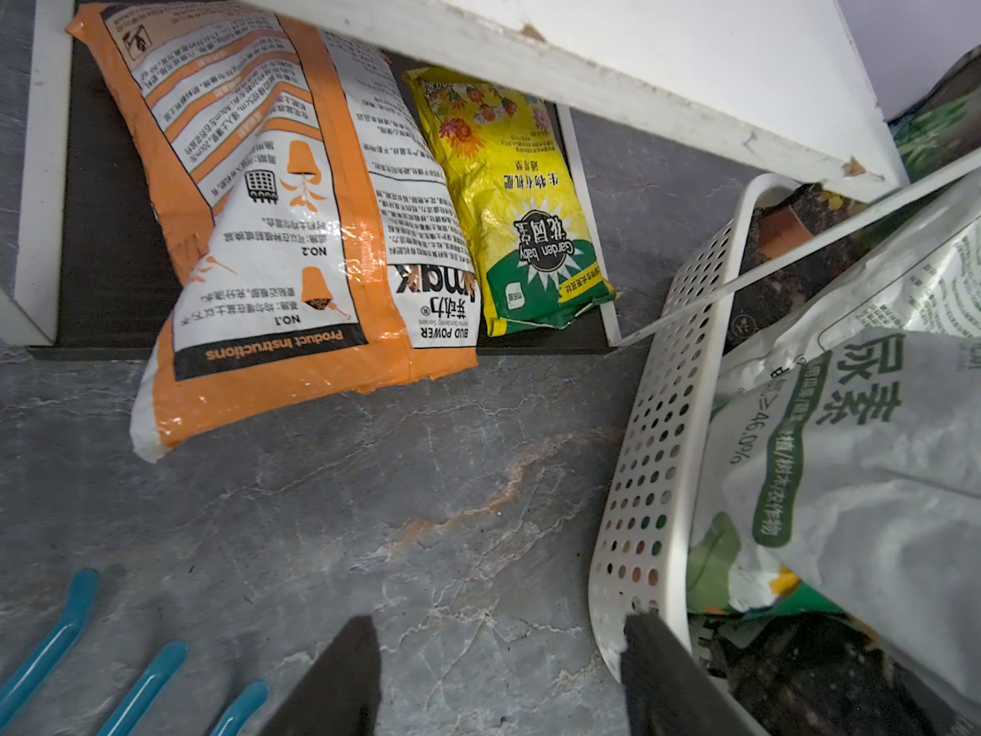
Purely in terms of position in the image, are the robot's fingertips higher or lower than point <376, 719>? higher
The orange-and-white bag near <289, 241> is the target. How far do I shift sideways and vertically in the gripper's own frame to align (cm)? left by 7.2 cm, then up by 5.5 cm
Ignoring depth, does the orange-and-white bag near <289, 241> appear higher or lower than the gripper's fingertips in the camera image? higher
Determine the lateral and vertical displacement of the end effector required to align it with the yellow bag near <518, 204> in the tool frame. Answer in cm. right by 1.2 cm, then up by 5.0 cm
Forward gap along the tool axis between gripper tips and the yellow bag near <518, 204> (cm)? 21.4 cm
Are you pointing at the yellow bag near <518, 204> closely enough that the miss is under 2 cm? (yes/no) no
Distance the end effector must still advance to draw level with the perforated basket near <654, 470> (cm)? 13.0 cm
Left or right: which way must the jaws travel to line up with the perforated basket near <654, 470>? right
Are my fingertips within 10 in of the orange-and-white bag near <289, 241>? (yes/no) yes
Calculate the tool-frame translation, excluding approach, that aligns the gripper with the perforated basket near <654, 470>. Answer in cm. right by 8.1 cm, then down by 5.9 cm
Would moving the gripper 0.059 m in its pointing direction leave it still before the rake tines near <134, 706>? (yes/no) no
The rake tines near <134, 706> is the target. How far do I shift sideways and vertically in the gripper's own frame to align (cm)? left by 12.5 cm, then down by 7.9 cm
